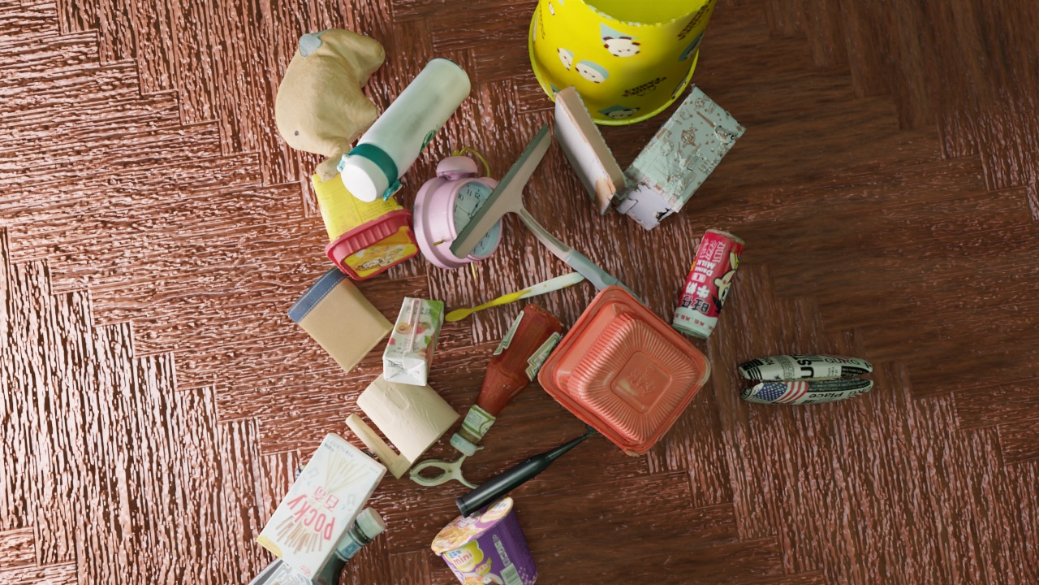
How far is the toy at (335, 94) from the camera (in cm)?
94.3
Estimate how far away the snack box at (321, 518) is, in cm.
91.6
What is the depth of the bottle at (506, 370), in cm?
94.0
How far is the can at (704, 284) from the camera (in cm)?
95.3
